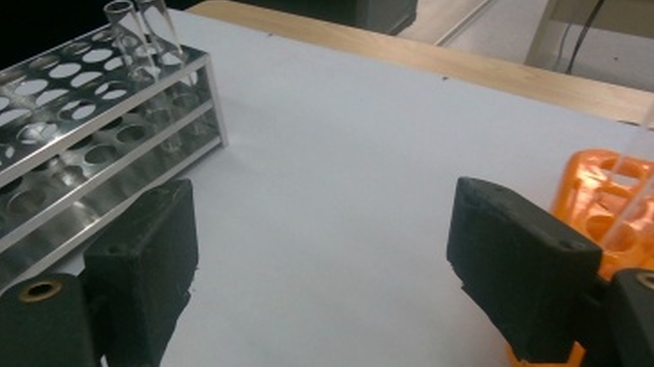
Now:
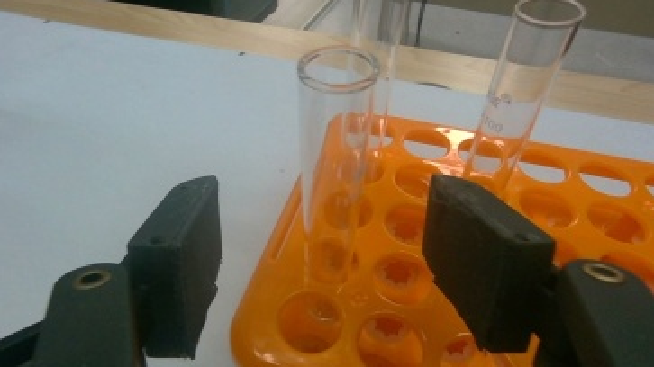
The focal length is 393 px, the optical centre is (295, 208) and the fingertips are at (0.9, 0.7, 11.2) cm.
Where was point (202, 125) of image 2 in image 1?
[419, 139]
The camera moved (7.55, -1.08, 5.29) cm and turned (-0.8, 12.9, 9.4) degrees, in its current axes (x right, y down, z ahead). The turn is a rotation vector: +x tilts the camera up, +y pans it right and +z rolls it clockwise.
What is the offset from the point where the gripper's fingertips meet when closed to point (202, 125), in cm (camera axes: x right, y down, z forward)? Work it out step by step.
Same point in image 1: (419, 139)
Lens distortion: small
Without the rotation = (419, 139) rotated by (0.8, -12.9, -9.4) degrees = (315, 125)
Parallax in x = 315 − 202 = 113 px
Pixels from centre = 315 − 295 = 20 px
Depth = (focal length × move right − pixels from centre × move ahead) ÷ parallax = (393 × 7.55 − 20 × 5.29) ÷ 113 = (2967.15 − 105.8) ÷ 113 = 2861.35 ÷ 113 = 25.3 cm
Right of the camera = (x − centre x) × depth ÷ focal length = (202 − 295) × 25.3 ÷ 393 = -6.0 cm
Down from the camera = (y − centre y) × depth ÷ focal length = (125 − 208) × 25.3 ÷ 393 = -5.3 cm
Offset = (right, down, depth) − fingertips = (-6.0, -5.3, 25.3) − (0.9, 0.7, 11.2) = (-6.9, -6.0, 14.1) cm
Between the fingers? no
